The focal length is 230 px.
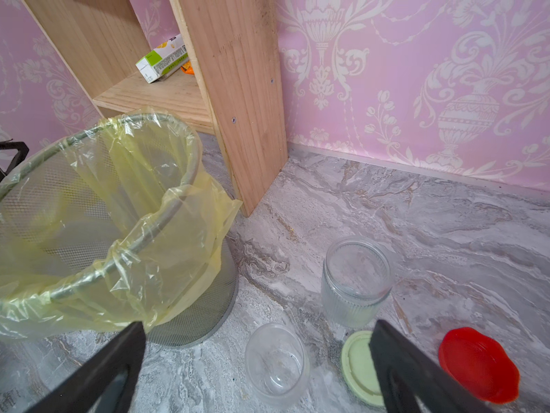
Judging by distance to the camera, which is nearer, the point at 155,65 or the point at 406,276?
the point at 406,276

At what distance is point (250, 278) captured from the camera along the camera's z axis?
16.85 inches

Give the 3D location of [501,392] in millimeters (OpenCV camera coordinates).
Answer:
(263, 204, 301)

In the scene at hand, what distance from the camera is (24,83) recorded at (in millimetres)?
496

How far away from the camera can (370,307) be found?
0.276 m

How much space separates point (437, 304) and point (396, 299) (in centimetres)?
5.6

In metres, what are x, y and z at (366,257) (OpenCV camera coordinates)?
(0.110, 0.058, 0.296)

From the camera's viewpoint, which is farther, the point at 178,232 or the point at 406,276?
the point at 406,276

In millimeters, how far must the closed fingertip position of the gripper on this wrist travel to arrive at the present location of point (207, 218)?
139

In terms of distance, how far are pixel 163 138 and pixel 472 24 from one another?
48.2 centimetres

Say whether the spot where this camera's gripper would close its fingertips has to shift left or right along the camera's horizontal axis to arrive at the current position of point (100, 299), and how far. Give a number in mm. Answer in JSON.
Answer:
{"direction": "left", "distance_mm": 118}

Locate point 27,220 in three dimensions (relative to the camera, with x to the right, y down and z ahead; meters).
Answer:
(-0.289, 0.016, 0.244)

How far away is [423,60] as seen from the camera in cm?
42.6

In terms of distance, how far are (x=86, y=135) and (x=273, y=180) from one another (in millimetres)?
376

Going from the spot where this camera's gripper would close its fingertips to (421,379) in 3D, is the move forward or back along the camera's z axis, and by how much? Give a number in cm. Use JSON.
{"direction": "back", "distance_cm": 2.6}

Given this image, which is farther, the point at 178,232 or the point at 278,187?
the point at 278,187

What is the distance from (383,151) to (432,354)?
396 millimetres

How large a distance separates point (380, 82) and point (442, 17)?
120mm

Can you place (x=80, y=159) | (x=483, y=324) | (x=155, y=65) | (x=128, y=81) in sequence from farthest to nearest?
(x=128, y=81) → (x=155, y=65) → (x=483, y=324) → (x=80, y=159)

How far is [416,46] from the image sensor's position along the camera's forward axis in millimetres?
416

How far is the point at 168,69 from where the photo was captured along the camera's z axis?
1.629 ft

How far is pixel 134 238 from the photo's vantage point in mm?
167

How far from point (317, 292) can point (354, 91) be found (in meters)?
0.392

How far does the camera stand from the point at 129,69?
54.5 cm

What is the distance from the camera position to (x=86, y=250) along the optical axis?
30.3 cm

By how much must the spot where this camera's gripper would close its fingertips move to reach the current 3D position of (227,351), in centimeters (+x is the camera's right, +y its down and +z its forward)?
(-6.9, 16.3, 26.5)

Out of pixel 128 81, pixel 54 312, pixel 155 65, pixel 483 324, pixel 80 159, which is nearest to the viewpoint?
pixel 54 312
